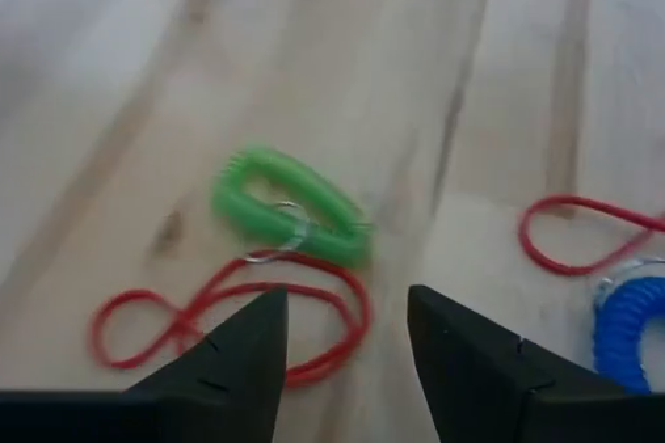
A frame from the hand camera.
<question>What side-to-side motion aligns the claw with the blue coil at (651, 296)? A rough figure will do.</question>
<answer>Right: 8 centimeters.</answer>
